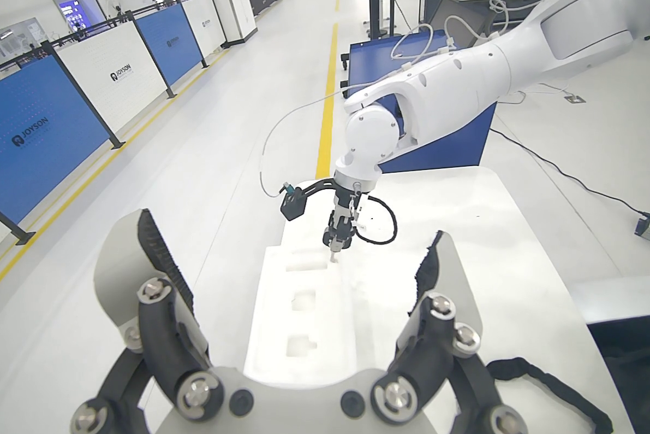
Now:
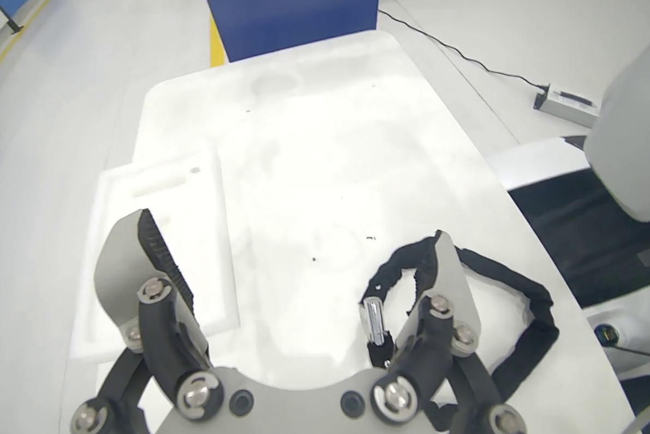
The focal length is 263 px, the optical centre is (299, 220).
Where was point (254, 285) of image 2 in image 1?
[371, 360]
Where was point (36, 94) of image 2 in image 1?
[180, 150]
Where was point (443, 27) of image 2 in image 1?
[541, 141]
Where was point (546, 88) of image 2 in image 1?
[648, 215]
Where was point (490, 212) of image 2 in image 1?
[573, 347]
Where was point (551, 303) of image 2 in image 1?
[612, 430]
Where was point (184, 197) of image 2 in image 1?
[326, 280]
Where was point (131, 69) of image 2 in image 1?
[255, 144]
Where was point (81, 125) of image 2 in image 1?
[210, 181]
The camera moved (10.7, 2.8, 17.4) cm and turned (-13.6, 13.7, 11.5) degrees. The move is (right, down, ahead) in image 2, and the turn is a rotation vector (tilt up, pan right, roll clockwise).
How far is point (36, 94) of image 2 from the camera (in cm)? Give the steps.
Match in image 1: (180, 150)
Lens distortion: too large to triangulate
Estimated depth ≈ 186.7 cm
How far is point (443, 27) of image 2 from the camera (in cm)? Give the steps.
Match in image 1: (541, 141)
Lens distortion: too large to triangulate
Estimated depth ≈ 161.6 cm
